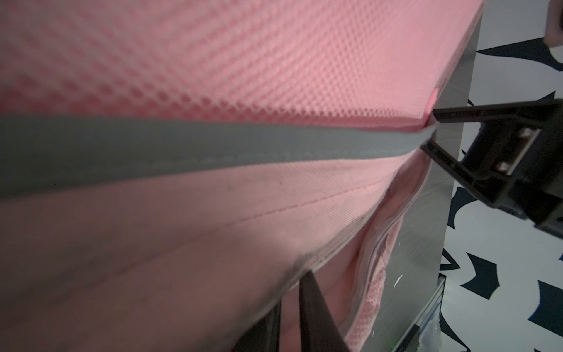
The spot at pixel 465,156 is how far from the camera, in centimetres? Leave out the unit.
13
The spot at pixel 301,328 is how far from the camera, in centimetres? Leave out the unit.
7
The spot at pixel 500,220 is how far from the camera, in centimetres? Leave out the unit.
48
The spot at pixel 371,51 is how far from the camera, in centimetres? Leave out the unit.
6
The spot at pixel 520,240 is how far from the camera, in centimetres? Leave out the unit.
46
The spot at pixel 443,227 is how far from the camera, in centimetres? Leave out the unit.
50
i need the depth for the spot at pixel 493,216
(Unit: centimetres) Leave out the unit.
49
What's the spatial distance between the spot at pixel 520,240 and the spot at pixel 493,216, in centimetres? Leave out the unit.
6
